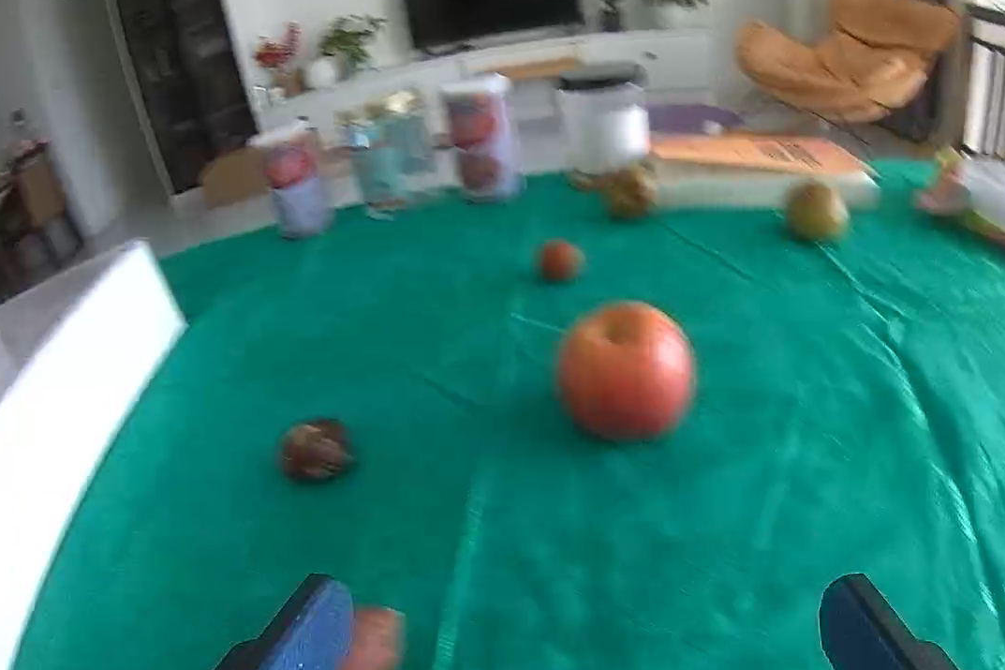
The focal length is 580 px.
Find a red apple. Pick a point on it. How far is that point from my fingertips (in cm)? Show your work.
Where the fingertips would meet: at (587, 574), depth ≈ 12.9 cm
Red apple: at (623, 361), depth ≈ 25.3 cm
Ahead = object depth - fingertip depth = 25.3 - 12.9 = 12.4 cm
Right of the fingertips ≈ 1.7 cm
Down from the fingertips ≈ -6.0 cm
Total distance = √(ahead² + right² + down²) = √(12.4² + 1.7² + (-6.0)²) = 13.9 cm
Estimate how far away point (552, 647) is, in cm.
20.6
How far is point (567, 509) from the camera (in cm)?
25.3
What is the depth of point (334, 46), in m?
2.31
